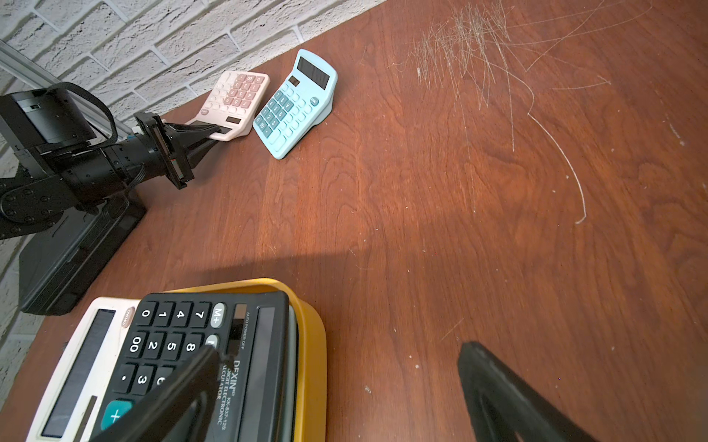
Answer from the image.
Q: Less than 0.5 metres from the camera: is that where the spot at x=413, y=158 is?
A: Yes.
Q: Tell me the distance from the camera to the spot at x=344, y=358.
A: 0.229 metres.
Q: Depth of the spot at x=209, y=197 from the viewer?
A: 0.416 metres.
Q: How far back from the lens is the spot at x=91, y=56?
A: 0.565 metres.
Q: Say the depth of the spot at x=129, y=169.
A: 0.353 metres.
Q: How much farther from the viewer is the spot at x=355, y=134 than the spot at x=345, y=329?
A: 0.105 metres.
